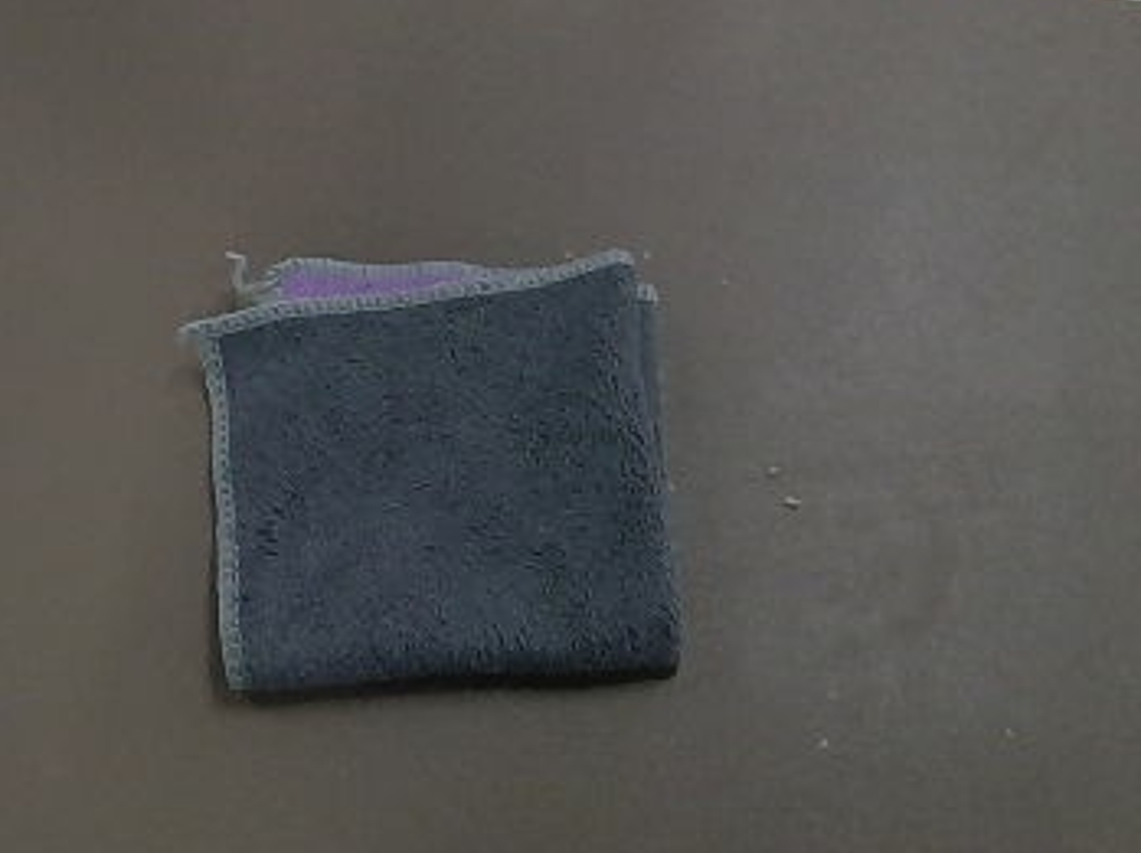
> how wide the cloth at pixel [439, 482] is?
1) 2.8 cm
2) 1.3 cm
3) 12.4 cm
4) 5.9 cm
3
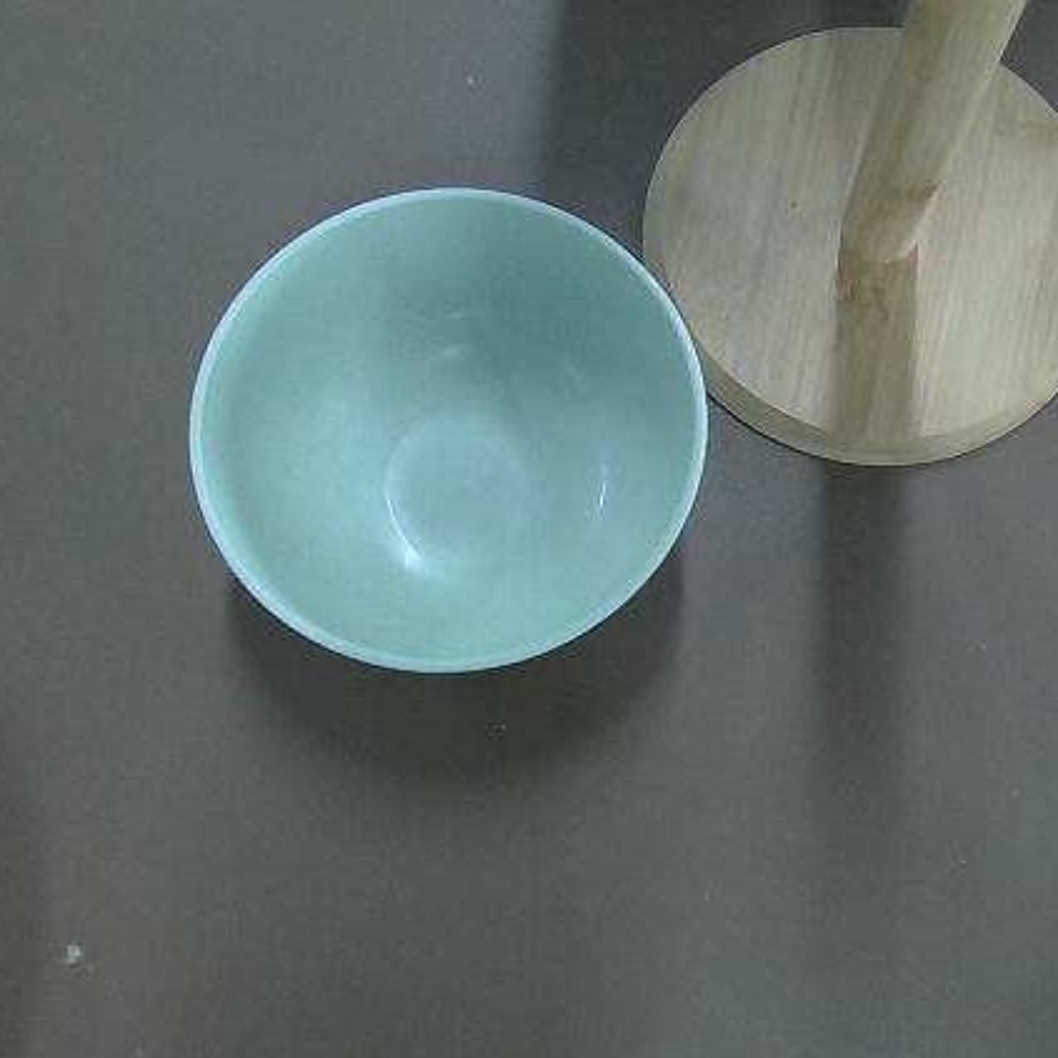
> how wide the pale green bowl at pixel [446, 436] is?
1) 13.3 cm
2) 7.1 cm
1
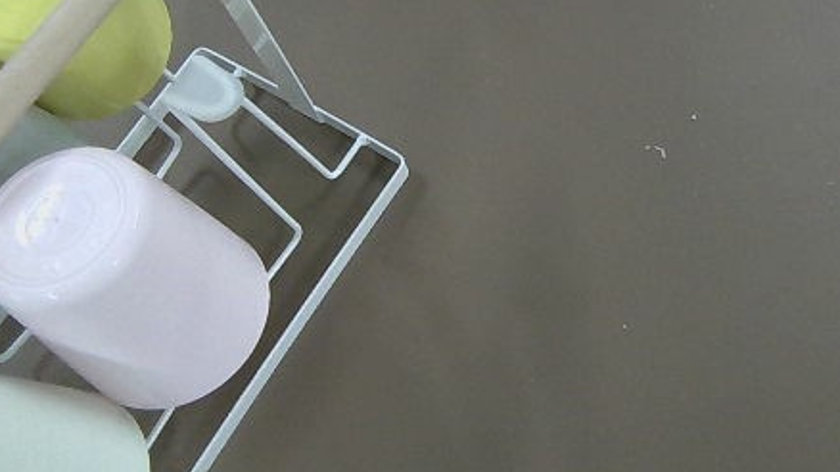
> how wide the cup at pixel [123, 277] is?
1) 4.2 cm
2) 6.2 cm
2
